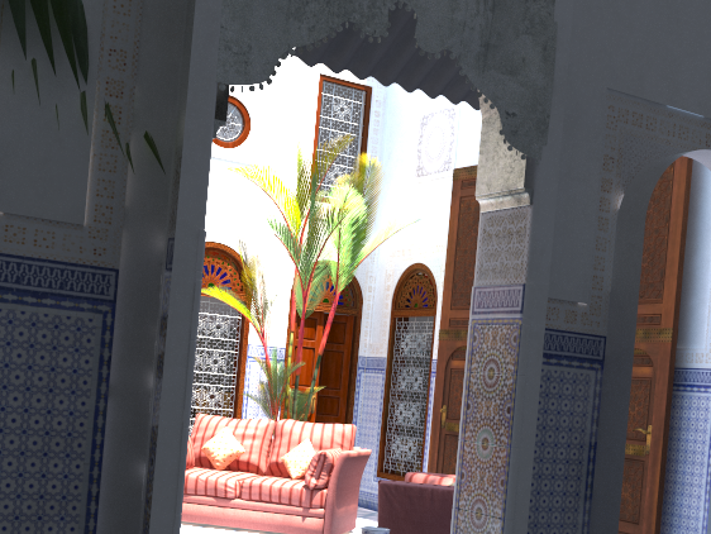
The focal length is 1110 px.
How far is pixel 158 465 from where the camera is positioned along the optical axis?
2861 mm

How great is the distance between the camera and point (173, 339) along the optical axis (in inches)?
114

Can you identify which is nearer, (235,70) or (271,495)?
(235,70)

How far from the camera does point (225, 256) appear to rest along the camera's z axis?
834cm

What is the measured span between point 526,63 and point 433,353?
15.3 feet

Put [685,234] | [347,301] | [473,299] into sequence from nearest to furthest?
[473,299] → [685,234] → [347,301]

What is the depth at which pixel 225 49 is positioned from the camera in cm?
303

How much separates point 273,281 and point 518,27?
516 cm

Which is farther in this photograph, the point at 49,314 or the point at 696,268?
the point at 696,268

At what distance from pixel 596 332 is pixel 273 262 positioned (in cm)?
475

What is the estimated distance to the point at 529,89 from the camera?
352 cm

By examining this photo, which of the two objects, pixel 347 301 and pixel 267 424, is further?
pixel 347 301

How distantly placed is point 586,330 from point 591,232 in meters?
0.35

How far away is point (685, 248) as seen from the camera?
5.90 metres

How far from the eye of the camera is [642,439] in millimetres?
5948

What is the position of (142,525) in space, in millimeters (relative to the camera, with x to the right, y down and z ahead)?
(-609, 738, 3127)

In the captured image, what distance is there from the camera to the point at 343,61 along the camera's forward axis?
4.30 m

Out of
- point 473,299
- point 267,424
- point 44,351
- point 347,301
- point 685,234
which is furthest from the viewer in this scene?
point 347,301

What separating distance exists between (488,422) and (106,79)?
1555 mm

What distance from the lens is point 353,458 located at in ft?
22.0

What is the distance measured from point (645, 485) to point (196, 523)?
2821 millimetres

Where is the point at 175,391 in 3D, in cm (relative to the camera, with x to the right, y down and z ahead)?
(-47, 33, 289)

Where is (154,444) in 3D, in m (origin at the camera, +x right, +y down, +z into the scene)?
(-0.56, 0.50, 3.11)
